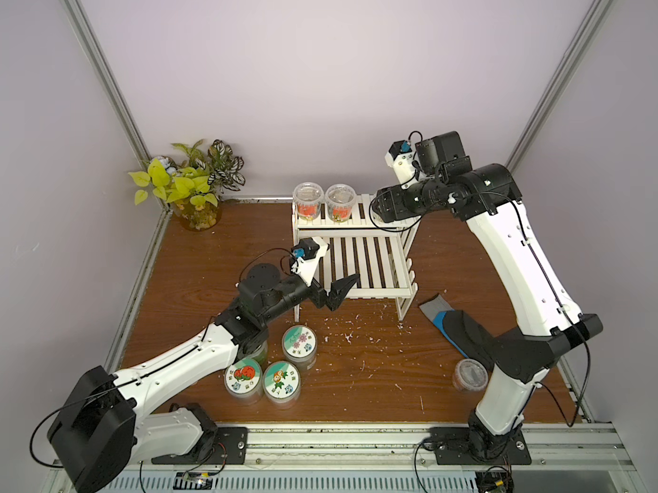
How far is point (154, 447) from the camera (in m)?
0.542
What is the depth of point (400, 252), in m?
0.916
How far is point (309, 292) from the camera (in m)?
0.657
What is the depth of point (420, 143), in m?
0.553
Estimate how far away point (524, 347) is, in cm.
46.5
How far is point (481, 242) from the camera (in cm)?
50.7
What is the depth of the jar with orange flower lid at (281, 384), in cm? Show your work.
Physical size ≈ 8.5 cm
Endpoints: (262, 384), (300, 384)
Apparent size = 300 - 262 = 38 px
Focal length ≈ 340 px
Depth = focal length * physical size / apparent size = 340 * 8.5 / 38 = 76.1 cm
